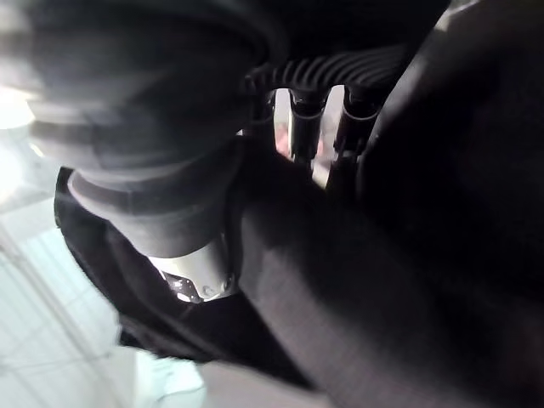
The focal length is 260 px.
- what is distance of the spot at pixel (x=448, y=60) to the camera
Measure in meters.
- Approximately 0.098 meters.
- Is the spot at pixel (x=35, y=23) more in the foreground than the spot at pixel (x=252, y=221)?
- Yep.
- Judging by depth only, is the black cloth at (x=408, y=254) nearer to the viewer than the spot at pixel (x=158, y=223)?
- Nope.
- How far apart, point to point, are the spot at pixel (x=35, y=23) and the black cloth at (x=408, y=254) (meters)?
- Approximately 0.099 meters.
- Tell me the distance from the camera to the spot at pixel (x=229, y=303). Measure in meters.
- Approximately 0.112 meters.
- what is distance of the spot at pixel (x=269, y=297) to the camera
Measure in meters.
- Approximately 0.079 meters.
- What's the distance to the spot at pixel (x=331, y=286) from the camera position (meters)?
- Approximately 0.074 meters.
- What's the straight distance from the spot at pixel (x=331, y=286) over to the spot at pixel (x=448, y=60) (meters)?
- Approximately 0.098 meters.
